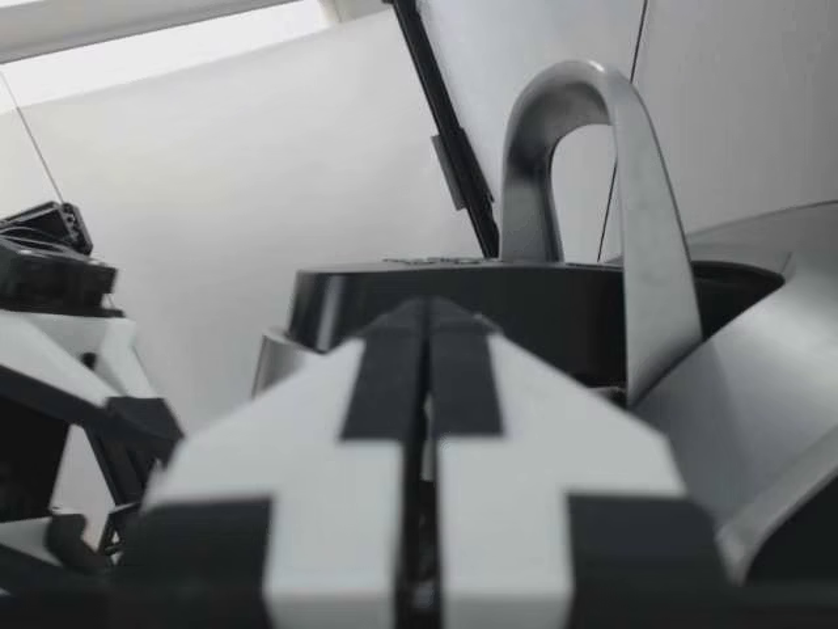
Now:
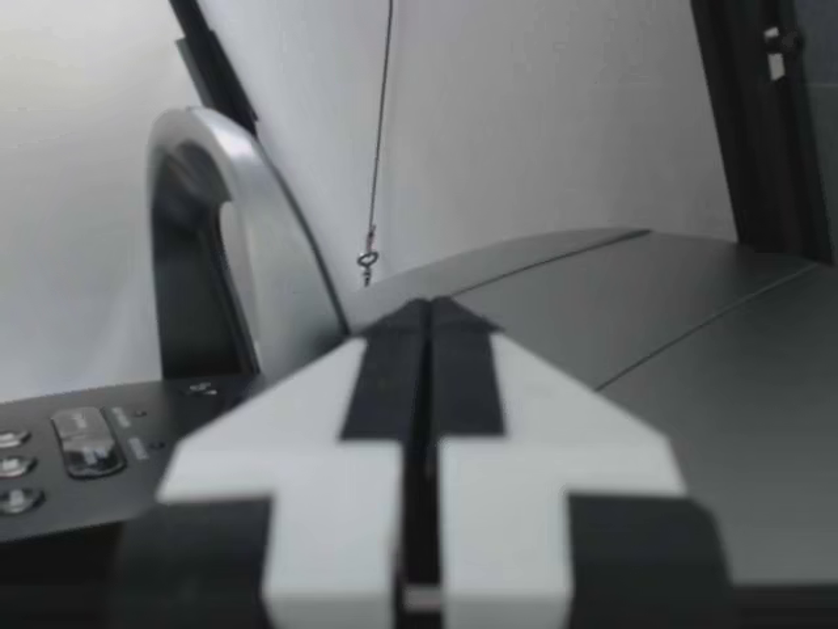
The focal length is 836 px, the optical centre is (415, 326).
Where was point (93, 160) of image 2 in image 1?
[350, 241]
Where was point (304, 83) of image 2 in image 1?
hidden
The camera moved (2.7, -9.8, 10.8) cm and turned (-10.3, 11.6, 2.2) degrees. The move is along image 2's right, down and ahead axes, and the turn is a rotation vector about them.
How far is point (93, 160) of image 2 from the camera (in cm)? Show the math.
Same point in image 1: (350, 241)
Lens distortion: small
Corrected for the turn = (350, 241) rotated by (10.3, -11.6, -2.2) degrees = (162, 84)
Parallax in y = 84 - 160 = -76 px
Pixels from centre = 84 - 326 = -242 px
Depth = (focal length * move down - pixels from centre * move ahead) / parallax = (836 * (-9.8) - (-242) * 10.8) / (-76) = (-8192.8 - (-2613.6)) / (-76) = -5579.2 / (-76) = 73.4 cm
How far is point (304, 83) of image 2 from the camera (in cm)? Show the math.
Same point in image 1: hidden, so can't triangulate
Depth: about 61.2 cm
